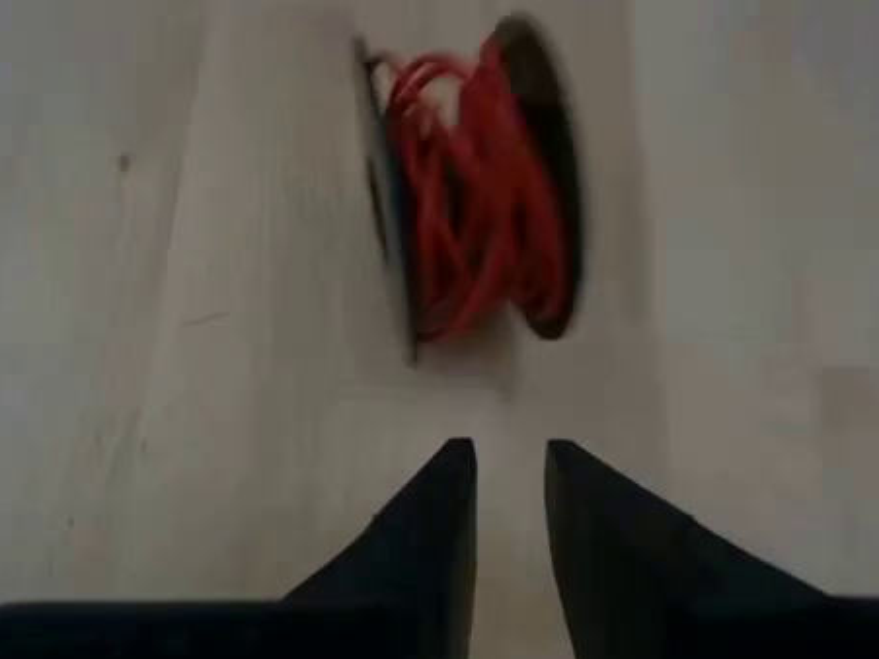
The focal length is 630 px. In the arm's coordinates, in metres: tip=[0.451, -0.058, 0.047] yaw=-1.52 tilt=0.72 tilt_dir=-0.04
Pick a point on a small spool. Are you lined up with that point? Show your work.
Small spool: at (536, 88)
Where the gripper would land if lowered vertically: (481, 505)
Gap right in the image ≈ 0.008 m
Gap up in the image ≈ 0.078 m
Image right, in the arm's axes = (cos(yaw), sin(yaw)) = (cos(-1.52), sin(-1.52)) = (0.051, -0.999)
Image up, in the arm's axes = (-sin(yaw), cos(yaw)) = (0.999, 0.051)
Move = gap right × image right + gap up × image up = 0.008 × (0.051, -0.999) + 0.078 × (0.999, 0.051) = (0.078, -0.004) m
New position = tip + move = (0.451, -0.058) + (0.078, -0.004) = (0.529, -0.062) m
Distance to move = √(0.078² + (-0.004)²) = 0.078 m
Lined up (within 0.02 m)? 0.078 ≥ 0.02, so no
